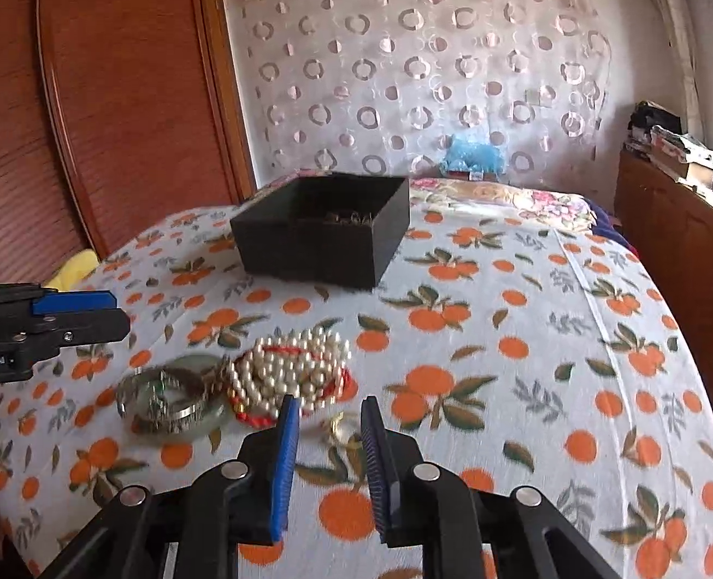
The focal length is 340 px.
Q: how far away is point <563, 307> from the camera in this shot
A: 23.1 centimeters
Q: How far away from the viewer does point <64, 162> sit?
A: 60.1 centimeters
Q: Report the depth value at point <209, 213>.
A: 48.0 centimeters
Q: How far from the camera would you say point <509, 94> is?
A: 159.0 centimeters
Q: Distance of point <344, 491> from the lens?
A: 13.4 centimeters
